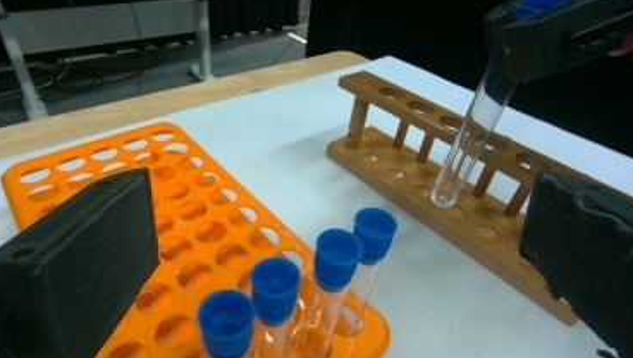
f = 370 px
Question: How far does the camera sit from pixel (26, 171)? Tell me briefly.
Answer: It's roughly 9.6 inches from the lens.

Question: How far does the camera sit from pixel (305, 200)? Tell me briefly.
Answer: It's roughly 12.8 inches from the lens.

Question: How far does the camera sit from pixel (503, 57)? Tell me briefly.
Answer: It's roughly 6.1 inches from the lens.

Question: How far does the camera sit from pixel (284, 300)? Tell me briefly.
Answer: It's roughly 4.6 inches from the lens.

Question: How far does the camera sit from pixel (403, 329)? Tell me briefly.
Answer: It's roughly 9.5 inches from the lens.

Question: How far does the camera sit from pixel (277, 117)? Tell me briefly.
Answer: It's roughly 17.0 inches from the lens.

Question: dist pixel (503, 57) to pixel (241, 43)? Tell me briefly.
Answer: Around 95.4 inches.

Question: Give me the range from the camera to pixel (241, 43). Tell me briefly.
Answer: The camera is 93.1 inches from pixel (241, 43).

